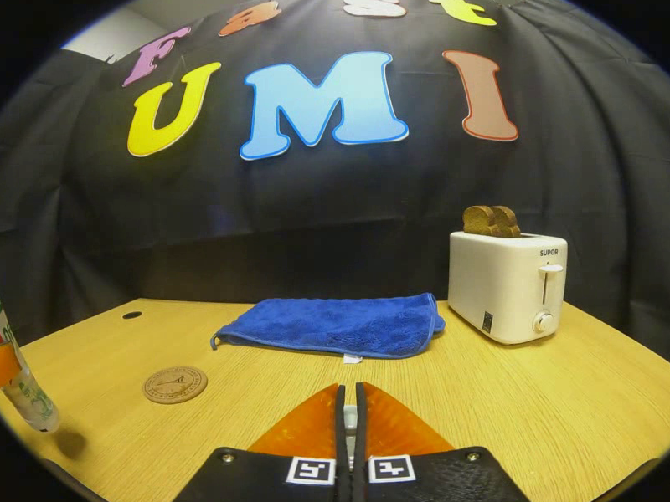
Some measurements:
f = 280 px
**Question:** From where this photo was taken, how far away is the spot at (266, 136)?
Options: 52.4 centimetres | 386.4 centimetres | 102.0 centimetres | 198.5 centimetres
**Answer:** 52.4 centimetres

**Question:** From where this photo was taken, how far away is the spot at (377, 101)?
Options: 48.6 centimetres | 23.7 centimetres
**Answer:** 48.6 centimetres

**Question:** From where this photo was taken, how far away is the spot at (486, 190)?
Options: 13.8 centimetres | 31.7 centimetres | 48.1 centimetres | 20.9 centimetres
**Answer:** 48.1 centimetres

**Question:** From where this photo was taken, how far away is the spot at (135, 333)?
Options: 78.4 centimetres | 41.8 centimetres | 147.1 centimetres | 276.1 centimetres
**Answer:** 41.8 centimetres

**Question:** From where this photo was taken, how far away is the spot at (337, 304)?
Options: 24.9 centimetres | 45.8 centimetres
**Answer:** 45.8 centimetres

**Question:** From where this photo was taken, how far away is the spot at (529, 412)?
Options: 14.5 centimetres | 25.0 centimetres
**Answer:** 14.5 centimetres

